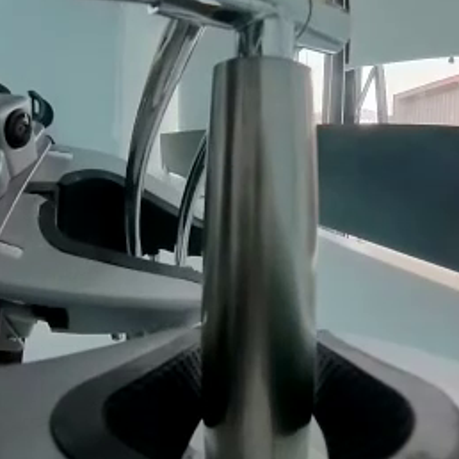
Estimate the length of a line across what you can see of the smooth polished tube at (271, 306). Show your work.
Actual size ≈ 2.9 cm
Opposite edges: (203, 306), (313, 307)
Apparent size = √((313 − 203)² + (307 − 306)²) = 110 px
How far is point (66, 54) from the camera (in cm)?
143.8
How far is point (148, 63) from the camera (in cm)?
176.1
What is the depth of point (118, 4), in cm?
152.1
